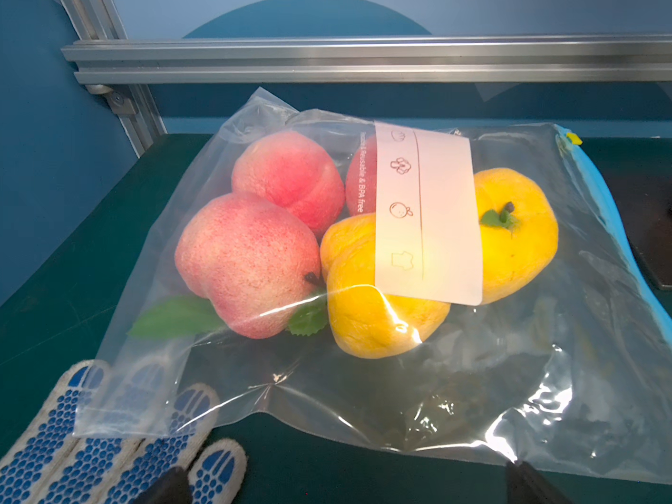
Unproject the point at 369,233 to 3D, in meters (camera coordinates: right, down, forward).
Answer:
(0.015, -0.007, 0.142)

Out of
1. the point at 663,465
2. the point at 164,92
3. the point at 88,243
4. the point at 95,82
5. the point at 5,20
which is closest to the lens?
the point at 663,465

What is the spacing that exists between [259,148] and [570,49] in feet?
1.00

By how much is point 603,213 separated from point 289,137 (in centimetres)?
20.4

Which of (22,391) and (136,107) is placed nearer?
(22,391)

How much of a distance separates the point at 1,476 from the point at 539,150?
0.36m

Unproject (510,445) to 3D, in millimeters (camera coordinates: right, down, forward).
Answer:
(83, 86, 140)

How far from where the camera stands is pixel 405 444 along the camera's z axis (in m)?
0.14

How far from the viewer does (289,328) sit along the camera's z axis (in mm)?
166

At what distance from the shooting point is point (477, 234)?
0.469ft

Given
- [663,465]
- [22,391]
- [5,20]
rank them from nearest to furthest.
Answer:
1. [663,465]
2. [22,391]
3. [5,20]

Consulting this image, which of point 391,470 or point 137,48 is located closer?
point 391,470

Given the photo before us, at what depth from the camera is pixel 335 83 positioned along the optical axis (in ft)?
1.19

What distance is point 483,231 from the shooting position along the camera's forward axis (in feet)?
0.47

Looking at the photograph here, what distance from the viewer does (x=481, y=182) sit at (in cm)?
16.3

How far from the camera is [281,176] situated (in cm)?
18.4

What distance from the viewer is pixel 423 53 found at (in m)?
0.32

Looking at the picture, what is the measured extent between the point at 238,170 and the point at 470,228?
0.425ft

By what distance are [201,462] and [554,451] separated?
16.8 cm

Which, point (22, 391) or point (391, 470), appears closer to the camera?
point (391, 470)

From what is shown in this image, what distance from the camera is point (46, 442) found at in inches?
6.23

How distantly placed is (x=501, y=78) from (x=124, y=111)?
1.338ft

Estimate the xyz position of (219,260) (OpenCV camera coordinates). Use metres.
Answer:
(-0.054, 0.005, 0.151)
